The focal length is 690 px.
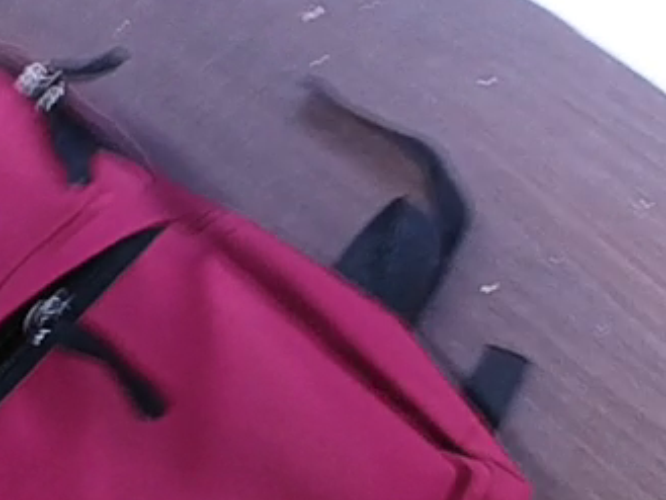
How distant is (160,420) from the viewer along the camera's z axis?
219 mm

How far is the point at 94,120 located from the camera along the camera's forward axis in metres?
0.304

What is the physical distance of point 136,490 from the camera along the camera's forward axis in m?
0.210

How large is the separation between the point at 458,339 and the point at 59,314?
21.8cm

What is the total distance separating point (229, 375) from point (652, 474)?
0.246 metres

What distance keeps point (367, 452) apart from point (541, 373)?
16.2 cm

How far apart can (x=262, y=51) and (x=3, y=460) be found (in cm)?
34.3

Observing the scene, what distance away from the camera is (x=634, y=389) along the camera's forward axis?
0.360m

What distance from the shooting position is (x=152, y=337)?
22.6 cm

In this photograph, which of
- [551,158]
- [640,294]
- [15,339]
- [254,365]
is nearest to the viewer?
[15,339]

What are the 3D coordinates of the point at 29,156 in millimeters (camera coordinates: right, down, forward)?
(-136, -43, 287)

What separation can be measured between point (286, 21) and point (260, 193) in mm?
168

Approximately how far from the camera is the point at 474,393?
33.4 cm

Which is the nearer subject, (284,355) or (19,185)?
(284,355)

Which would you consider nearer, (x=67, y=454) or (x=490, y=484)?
(x=67, y=454)

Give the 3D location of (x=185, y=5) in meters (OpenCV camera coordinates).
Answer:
(-0.110, -0.185, 0.487)

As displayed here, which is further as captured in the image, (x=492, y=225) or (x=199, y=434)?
(x=492, y=225)

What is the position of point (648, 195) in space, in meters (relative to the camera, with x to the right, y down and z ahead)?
(0.224, -0.041, 0.453)

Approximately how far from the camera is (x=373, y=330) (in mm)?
309

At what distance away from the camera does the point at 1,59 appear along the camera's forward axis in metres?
0.298

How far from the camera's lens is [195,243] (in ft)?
0.812

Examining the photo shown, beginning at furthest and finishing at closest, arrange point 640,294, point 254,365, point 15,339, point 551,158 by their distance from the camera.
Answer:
point 551,158 → point 640,294 → point 254,365 → point 15,339

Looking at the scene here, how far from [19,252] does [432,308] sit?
21.6 centimetres
